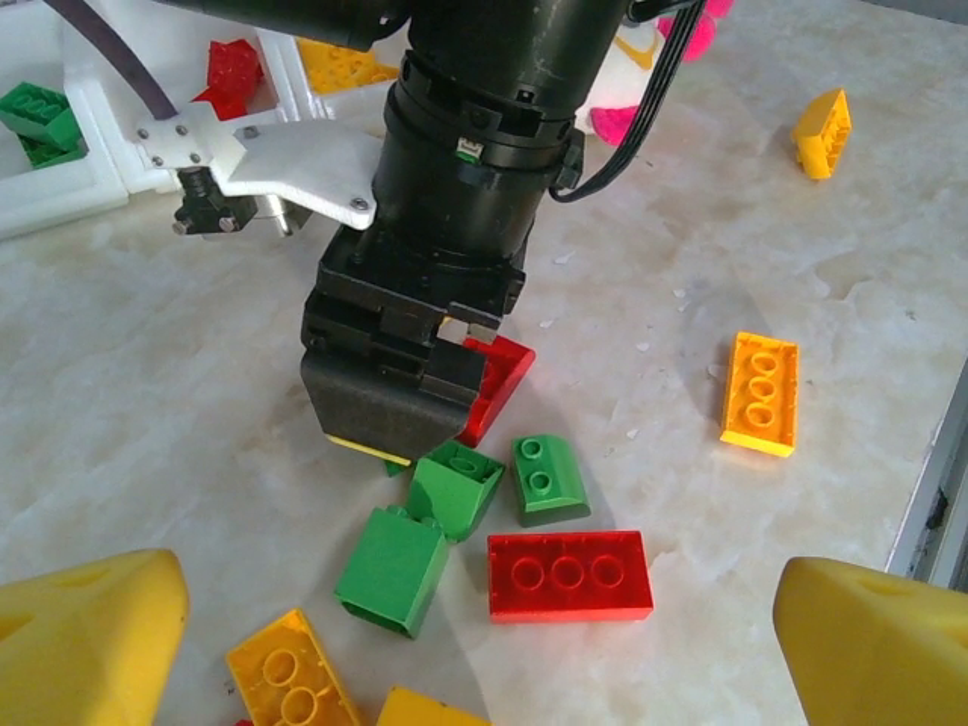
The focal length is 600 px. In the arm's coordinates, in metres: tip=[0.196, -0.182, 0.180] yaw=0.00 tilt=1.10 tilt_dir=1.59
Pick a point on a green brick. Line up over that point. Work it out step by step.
Green brick: pixel (395, 567)
Going straight down, the gripper lands at: (490, 718)
Offset right in the picture: about -0.037 m
Offset up in the picture: about 0.048 m
Picture right, in the arm's axes = (cos(yaw), sin(yaw)) = (cos(0.00), sin(0.00)) = (1.000, 0.000)
Picture up, in the arm's axes = (-sin(yaw), cos(yaw)) = (0.000, 1.000)
Move = offset right * picture right + offset up * picture up = -0.037 * (1.000, 0.000) + 0.048 * (0.000, 1.000) = (-0.037, 0.048) m
Target = tip + move = (0.196, -0.182) + (-0.037, 0.048) = (0.159, -0.134) m
Length of the move = sqrt((-0.037)^2 + 0.048^2) = 0.061 m
Lined up already (within 0.02 m)? 0.061 >= 0.02, so no
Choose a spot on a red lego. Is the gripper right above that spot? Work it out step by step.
Red lego: pixel (583, 575)
Going straight down, the gripper lands at: (490, 718)
Offset right in the picture: about 0.037 m
Offset up in the picture: about 0.047 m
Picture right, in the arm's axes = (cos(yaw), sin(yaw)) = (cos(0.00), sin(0.00)) = (1.000, 0.000)
Picture up, in the arm's axes = (-sin(yaw), cos(yaw)) = (0.000, 1.000)
Move = offset right * picture right + offset up * picture up = 0.037 * (1.000, 0.000) + 0.047 * (0.000, 1.000) = (0.037, 0.047) m
Target = tip + move = (0.196, -0.182) + (0.037, 0.047) = (0.233, -0.135) m
Length of the move = sqrt(0.037^2 + 0.047^2) = 0.060 m
Lined up (within 0.02 m)? 0.060 >= 0.02, so no
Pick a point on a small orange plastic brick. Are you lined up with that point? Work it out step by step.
Small orange plastic brick: pixel (761, 392)
Going straight down, the gripper lands at: (490, 718)
Offset right in the picture: about 0.138 m
Offset up in the picture: about 0.143 m
Picture right, in the arm's axes = (cos(yaw), sin(yaw)) = (cos(0.00), sin(0.00)) = (1.000, 0.000)
Picture up, in the arm's axes = (-sin(yaw), cos(yaw)) = (0.000, 1.000)
Move = offset right * picture right + offset up * picture up = 0.138 * (1.000, 0.000) + 0.143 * (0.000, 1.000) = (0.138, 0.143) m
Target = tip + move = (0.196, -0.182) + (0.138, 0.143) = (0.334, -0.039) m
Length of the move = sqrt(0.138^2 + 0.143^2) = 0.199 m
Lined up (within 0.02 m)? 0.199 >= 0.02, so no
